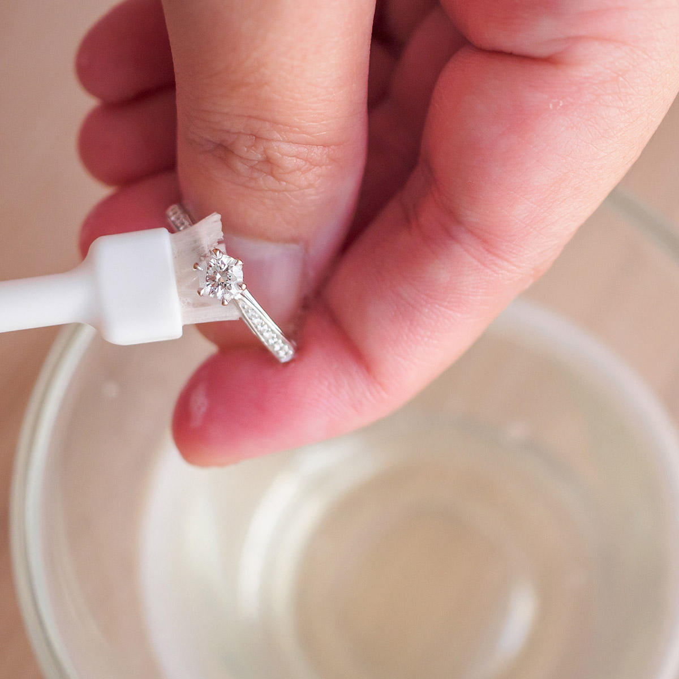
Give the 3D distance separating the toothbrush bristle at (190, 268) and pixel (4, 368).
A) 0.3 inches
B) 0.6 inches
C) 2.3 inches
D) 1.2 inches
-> C
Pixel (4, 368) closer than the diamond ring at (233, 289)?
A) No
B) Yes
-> A
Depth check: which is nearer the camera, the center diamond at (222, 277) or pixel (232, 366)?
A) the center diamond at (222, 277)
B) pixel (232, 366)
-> A
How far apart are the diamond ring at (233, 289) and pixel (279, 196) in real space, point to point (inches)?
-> 0.5 inches
